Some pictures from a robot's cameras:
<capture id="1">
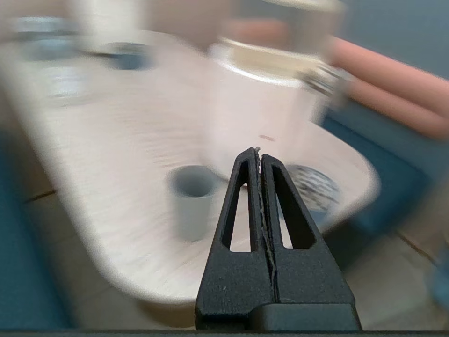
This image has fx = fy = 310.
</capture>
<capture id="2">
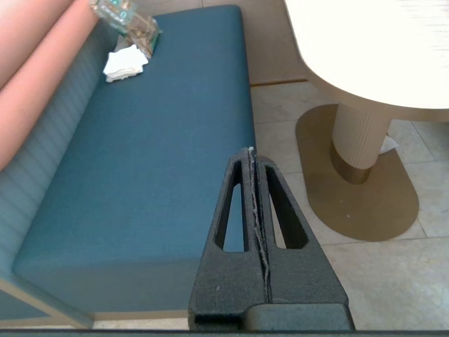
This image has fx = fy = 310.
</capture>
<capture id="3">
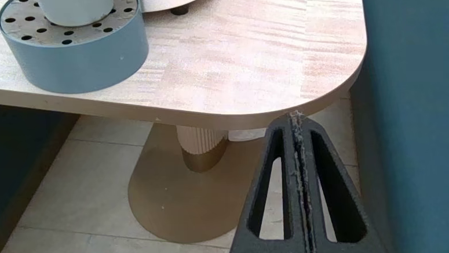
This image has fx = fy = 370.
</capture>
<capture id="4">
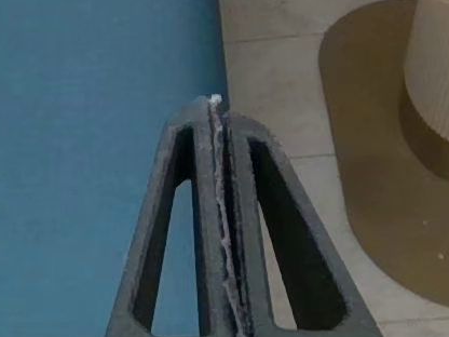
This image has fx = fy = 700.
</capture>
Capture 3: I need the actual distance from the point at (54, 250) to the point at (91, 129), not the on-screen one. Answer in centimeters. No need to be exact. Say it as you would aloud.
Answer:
forty-four centimetres
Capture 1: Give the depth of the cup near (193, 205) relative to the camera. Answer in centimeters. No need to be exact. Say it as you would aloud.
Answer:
forty-five centimetres
